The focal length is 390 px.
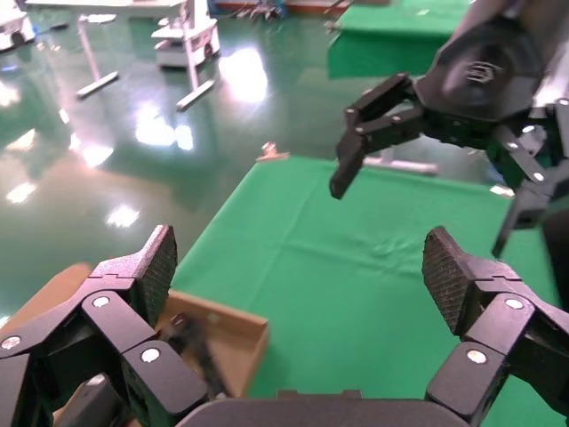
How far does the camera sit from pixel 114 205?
2.053 m

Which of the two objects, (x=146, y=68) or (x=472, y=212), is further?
(x=146, y=68)

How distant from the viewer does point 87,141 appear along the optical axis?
8.440ft

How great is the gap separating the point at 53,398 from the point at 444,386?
9.5 cm

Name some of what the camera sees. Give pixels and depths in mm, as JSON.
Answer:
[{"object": "box", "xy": [241, 334], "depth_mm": 532}]

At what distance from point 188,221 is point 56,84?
2397 mm

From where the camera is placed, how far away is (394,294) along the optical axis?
59.6 cm

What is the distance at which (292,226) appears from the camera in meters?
0.716

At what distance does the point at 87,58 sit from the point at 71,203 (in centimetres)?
242.4

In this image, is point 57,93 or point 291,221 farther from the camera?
point 57,93

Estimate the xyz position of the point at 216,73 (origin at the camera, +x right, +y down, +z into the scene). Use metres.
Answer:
(-0.593, -1.218, 3.361)

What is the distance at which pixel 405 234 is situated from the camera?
2.265 feet

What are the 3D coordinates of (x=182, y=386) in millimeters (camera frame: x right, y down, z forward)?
(-21, 35, 78)

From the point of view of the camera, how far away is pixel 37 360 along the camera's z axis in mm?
90

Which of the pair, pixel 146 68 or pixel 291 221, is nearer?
pixel 291 221

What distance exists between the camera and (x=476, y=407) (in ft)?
0.241

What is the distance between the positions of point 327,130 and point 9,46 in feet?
12.838

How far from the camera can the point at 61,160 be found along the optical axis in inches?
94.83
